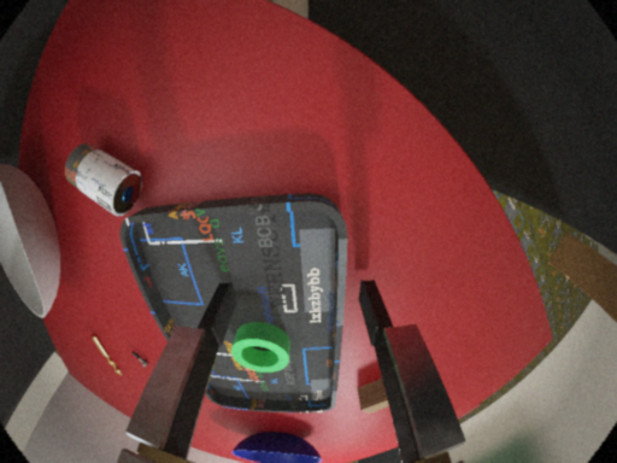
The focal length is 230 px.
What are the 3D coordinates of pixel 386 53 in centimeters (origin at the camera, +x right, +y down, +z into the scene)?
(21.2, -48.4, 45.3)

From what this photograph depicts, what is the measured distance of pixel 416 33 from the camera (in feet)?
0.981

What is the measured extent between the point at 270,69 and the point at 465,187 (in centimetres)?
15.0

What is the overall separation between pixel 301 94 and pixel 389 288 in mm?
148

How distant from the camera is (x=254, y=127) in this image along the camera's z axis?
11.8cm

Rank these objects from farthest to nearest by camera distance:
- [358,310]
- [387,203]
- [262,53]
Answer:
[358,310]
[387,203]
[262,53]

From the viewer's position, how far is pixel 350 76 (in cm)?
10.7

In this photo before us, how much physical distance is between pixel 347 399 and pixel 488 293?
0.218 meters

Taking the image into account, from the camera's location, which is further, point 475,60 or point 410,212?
point 475,60

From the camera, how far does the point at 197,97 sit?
10.9cm

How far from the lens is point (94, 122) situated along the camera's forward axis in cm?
10.6

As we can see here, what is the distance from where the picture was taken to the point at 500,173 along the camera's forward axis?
531 millimetres

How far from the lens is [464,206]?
13.8 centimetres

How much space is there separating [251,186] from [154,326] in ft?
0.613

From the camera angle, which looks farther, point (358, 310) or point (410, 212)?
point (358, 310)

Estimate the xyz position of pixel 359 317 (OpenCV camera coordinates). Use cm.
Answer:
(4.3, 7.2, 17.4)

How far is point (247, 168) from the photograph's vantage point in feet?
0.419
